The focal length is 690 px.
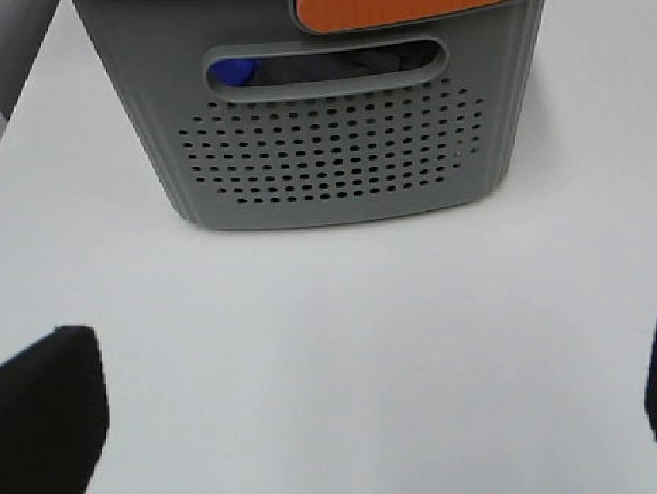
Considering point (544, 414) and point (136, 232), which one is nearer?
point (544, 414)

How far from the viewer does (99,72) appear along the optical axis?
1.896 feet

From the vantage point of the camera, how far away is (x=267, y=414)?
385 millimetres

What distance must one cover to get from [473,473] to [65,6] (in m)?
0.540

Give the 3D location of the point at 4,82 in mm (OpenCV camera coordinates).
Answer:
(-278, -143, 613)

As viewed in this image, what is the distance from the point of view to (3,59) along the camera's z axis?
609 mm

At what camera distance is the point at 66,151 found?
52.4 centimetres

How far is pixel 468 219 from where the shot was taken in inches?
17.72

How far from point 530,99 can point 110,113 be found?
1.061 ft

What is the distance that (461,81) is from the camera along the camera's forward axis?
1.173 feet

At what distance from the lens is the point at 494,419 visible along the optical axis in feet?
1.214

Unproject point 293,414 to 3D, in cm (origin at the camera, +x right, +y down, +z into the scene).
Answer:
(-1.8, 8.8, 38.3)

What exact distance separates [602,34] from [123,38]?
1.313 feet

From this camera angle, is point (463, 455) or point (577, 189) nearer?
point (463, 455)

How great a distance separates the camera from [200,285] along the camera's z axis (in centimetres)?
44.0

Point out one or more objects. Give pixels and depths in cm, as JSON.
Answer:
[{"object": "basket", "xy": [332, 144], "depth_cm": 38.6}, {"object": "blue cloth", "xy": [236, 72], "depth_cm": 36.9}]

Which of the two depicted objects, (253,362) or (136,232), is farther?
(136,232)

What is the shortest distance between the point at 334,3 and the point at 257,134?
101 mm
